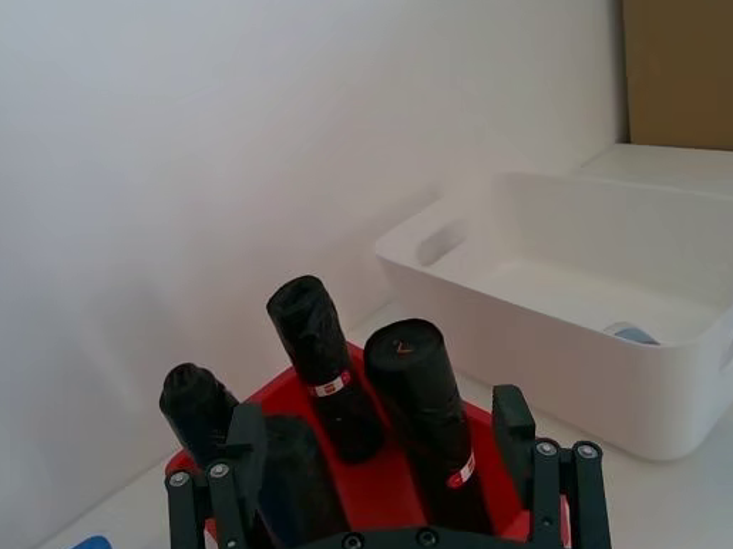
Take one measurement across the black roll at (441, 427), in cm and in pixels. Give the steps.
Actual size ≈ 3.9 cm
Opposite edges: (400, 440), (465, 421)
Apparent size = √((465 − 400)² + (440 − 421)²) = 68 px
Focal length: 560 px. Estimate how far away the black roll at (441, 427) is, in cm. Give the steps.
Distance from the camera = focal length × actual size ÷ apparent size = 560 × 3.9 ÷ 68 = 32.1 cm
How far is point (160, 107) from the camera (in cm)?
46.3
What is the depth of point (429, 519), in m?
0.356
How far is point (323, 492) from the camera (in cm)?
28.1
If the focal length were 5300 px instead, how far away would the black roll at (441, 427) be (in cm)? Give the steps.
Distance from the camera = focal length × actual size ÷ apparent size = 5300 × 3.9 ÷ 68 = 304.0 cm
